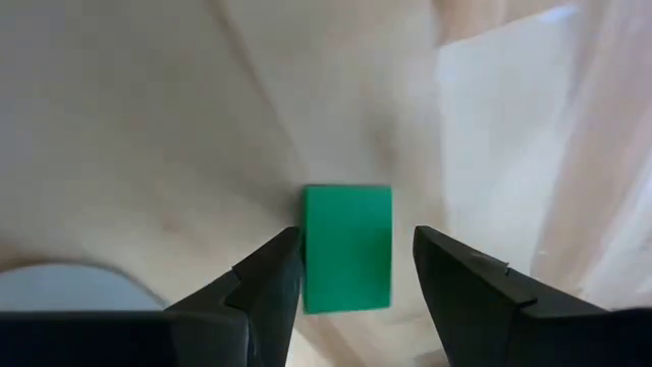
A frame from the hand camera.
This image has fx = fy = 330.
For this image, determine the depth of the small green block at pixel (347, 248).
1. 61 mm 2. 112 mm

2

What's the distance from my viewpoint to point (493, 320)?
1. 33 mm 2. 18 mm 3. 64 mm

3

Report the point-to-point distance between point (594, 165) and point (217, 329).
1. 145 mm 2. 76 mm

1

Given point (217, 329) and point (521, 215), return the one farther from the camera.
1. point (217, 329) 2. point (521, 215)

2

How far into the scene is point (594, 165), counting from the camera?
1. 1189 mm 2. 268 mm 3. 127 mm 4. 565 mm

3

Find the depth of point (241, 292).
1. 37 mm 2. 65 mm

2

